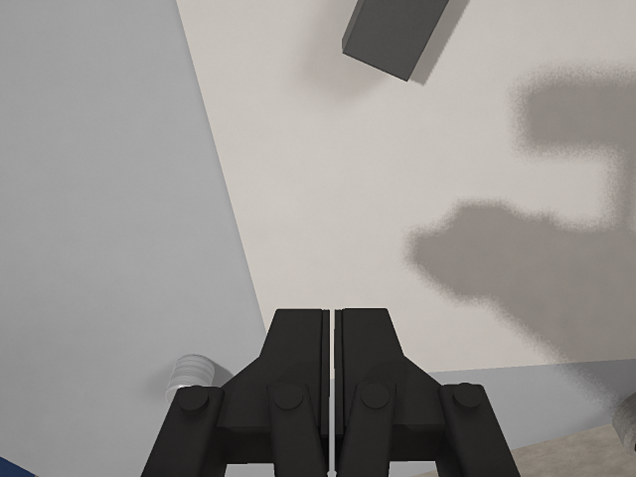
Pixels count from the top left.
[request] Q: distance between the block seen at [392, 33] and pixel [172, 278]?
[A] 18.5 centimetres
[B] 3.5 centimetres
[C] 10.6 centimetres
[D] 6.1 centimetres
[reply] A
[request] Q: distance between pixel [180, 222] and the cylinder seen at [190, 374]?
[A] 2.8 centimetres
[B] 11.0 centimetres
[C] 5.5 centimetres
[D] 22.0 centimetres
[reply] B
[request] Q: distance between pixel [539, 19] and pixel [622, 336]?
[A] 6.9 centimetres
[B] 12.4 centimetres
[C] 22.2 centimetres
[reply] C
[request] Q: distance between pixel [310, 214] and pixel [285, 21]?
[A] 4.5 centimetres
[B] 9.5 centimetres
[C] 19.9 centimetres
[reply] B
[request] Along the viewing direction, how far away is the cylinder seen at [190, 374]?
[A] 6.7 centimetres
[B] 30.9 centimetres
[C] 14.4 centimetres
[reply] B
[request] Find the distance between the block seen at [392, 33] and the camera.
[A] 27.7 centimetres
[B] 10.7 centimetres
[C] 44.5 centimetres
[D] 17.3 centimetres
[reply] D
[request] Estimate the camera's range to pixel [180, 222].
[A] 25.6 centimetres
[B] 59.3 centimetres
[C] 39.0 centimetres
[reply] A
